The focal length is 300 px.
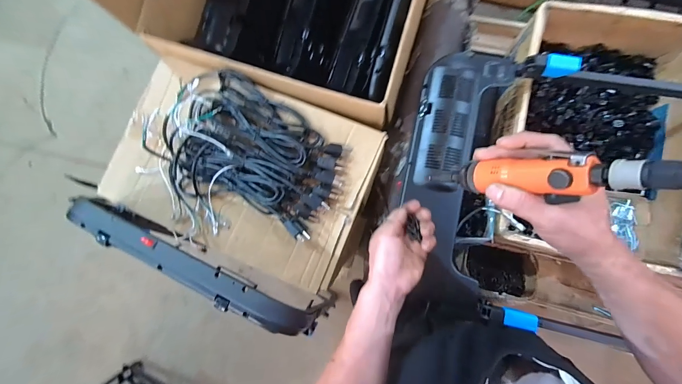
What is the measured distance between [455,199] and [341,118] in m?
0.273

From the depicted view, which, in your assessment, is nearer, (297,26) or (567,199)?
(567,199)

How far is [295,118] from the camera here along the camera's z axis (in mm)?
612

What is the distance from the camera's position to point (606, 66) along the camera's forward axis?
2.347ft

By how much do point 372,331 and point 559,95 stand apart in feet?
2.323

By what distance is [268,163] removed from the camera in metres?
0.595

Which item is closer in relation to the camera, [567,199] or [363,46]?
[567,199]

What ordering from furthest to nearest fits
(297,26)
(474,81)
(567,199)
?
(297,26) > (474,81) > (567,199)

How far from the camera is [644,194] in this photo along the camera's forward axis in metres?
0.656

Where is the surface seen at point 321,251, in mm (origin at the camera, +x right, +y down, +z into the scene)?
(-39, 116, 583)

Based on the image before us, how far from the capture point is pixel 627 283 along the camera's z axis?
0.306 meters

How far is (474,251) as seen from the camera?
75.3cm

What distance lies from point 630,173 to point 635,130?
0.636 meters

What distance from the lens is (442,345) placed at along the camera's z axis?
0.434 metres

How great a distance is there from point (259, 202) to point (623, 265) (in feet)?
1.803

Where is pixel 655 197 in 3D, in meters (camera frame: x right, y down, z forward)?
(0.671, 0.012, 0.635)

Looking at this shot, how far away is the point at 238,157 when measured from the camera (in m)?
0.594

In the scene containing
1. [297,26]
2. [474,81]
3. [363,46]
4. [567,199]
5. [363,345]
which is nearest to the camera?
[567,199]

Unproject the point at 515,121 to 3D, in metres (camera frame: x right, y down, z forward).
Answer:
(0.369, -0.148, 0.629)

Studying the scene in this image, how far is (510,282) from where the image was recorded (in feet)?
2.419

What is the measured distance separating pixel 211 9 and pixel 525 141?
2.591 feet

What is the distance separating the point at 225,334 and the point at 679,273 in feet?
5.793

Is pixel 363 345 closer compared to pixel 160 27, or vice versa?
pixel 363 345
